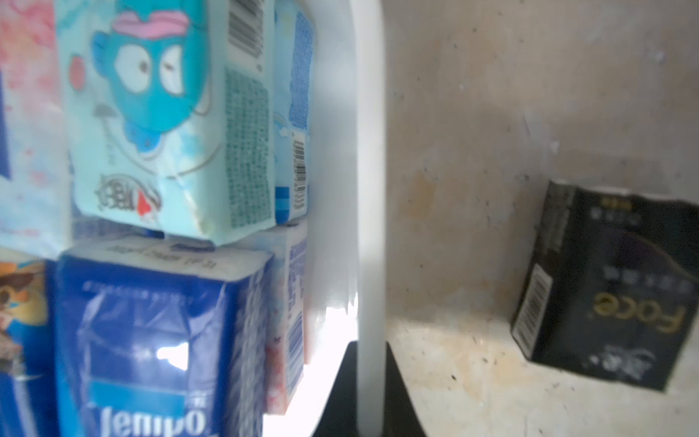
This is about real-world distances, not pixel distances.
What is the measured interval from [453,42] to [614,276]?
97 mm

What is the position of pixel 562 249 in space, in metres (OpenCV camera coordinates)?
(0.073, 0.010, 0.084)

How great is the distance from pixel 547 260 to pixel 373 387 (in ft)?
0.26

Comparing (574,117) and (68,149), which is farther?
(574,117)

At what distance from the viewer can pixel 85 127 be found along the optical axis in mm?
63

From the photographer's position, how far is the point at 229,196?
2.52 inches

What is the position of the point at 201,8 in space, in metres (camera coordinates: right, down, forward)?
(-0.031, -0.041, 0.053)

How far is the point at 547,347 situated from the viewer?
0.292ft

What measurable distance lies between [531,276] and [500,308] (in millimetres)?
19

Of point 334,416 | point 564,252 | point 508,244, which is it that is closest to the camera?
point 334,416

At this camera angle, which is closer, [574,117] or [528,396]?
[574,117]

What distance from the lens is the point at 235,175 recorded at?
0.07 m

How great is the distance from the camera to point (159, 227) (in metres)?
0.06

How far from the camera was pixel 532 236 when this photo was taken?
104 millimetres

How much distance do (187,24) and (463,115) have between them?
9.5 cm

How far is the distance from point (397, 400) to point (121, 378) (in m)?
0.07

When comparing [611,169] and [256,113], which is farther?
[611,169]

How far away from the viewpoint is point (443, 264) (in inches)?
4.49

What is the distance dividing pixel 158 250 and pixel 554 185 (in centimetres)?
13.6

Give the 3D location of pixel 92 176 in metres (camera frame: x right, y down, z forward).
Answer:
(-0.064, -0.010, 0.065)

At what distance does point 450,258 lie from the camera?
11.3 cm

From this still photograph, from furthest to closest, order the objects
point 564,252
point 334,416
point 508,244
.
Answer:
point 508,244 > point 564,252 > point 334,416

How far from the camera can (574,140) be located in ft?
0.31
